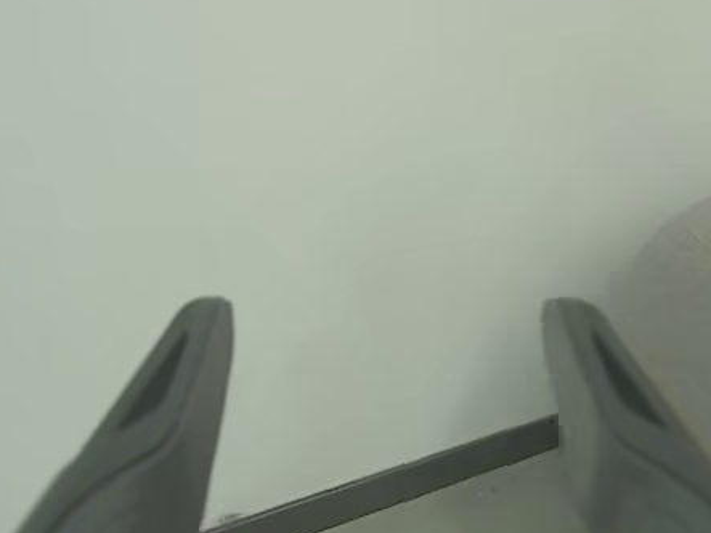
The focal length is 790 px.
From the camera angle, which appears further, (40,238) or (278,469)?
(278,469)

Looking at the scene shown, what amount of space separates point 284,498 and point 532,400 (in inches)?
11.16

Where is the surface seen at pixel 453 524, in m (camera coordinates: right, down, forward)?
(0.104, 0.270, 0.810)

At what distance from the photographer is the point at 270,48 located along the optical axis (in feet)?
1.695

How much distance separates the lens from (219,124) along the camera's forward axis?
0.528 meters

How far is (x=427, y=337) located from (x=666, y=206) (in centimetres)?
27.7

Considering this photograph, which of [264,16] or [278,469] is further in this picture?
[278,469]

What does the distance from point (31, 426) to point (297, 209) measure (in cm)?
25.4

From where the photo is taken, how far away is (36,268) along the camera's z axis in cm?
52.8

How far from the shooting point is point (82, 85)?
0.480m

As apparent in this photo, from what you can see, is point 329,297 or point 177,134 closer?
point 177,134

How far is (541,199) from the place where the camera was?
0.688 metres

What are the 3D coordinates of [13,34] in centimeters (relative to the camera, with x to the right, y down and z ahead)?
(-19.2, -13.1, 45.0)

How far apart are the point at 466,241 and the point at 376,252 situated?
88 millimetres

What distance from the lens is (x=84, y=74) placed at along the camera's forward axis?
47.7 centimetres

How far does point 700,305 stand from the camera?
536mm

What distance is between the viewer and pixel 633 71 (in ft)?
2.138

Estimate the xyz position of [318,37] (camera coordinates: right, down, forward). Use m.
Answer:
(-0.023, -0.153, 0.525)

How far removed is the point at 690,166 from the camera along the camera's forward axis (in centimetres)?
74.6

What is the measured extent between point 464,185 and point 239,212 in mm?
190

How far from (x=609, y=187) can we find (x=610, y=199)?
0.015m
